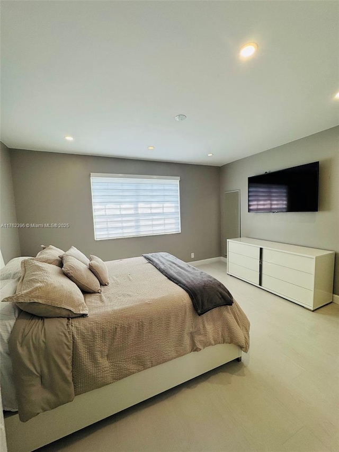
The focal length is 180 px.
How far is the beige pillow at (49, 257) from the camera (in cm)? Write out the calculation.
Edges: (35, 257), (62, 264)
Physical size ≈ 26.8 cm
Apparent size = √((62 - 35)² + (264 - 257)²) = 28 px
Depth = focal length × physical size / apparent size = 180 × 26.8 / 28 = 172.3 cm
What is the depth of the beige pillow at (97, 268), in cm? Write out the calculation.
Edges: (90, 255), (108, 282)
Physical size ≈ 33.5 cm
Apparent size = √((108 - 90)² + (282 - 255)²) = 32 px
Depth = focal length × physical size / apparent size = 180 × 33.5 / 32 = 188.4 cm
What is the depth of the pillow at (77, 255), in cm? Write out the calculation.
Edges: (62, 255), (89, 259)
Physical size ≈ 31.4 cm
Apparent size = √((89 - 62)² + (259 - 255)²) = 27 px
Depth = focal length × physical size / apparent size = 180 × 31.4 / 27 = 209.3 cm
